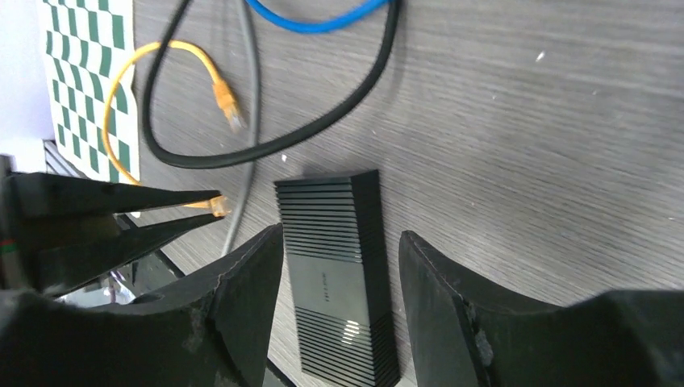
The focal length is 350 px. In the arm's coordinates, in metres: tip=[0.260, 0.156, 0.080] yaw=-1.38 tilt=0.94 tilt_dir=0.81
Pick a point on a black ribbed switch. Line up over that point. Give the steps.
Black ribbed switch: pixel (328, 203)
Spot straight below the gripper: (411, 208)
Offset right in the image ≈ -0.039 m
Offset up in the image ≈ 0.002 m
Image right, in the arm's axes = (cos(yaw), sin(yaw)) = (cos(-1.38), sin(-1.38)) = (0.190, -0.982)
Image up, in the arm's axes = (-sin(yaw), cos(yaw)) = (0.982, 0.190)
Move = offset right × image right + offset up × image up = -0.039 × (0.190, -0.982) + 0.002 × (0.982, 0.190) = (-0.005, 0.039) m
Target = tip + move = (0.260, 0.156) + (-0.005, 0.039) = (0.255, 0.195) m
Length of the move = √((-0.005)² + 0.039²) = 0.039 m
Lined up to begin with (within 0.02 m)? 0.039 ≥ 0.02, so no
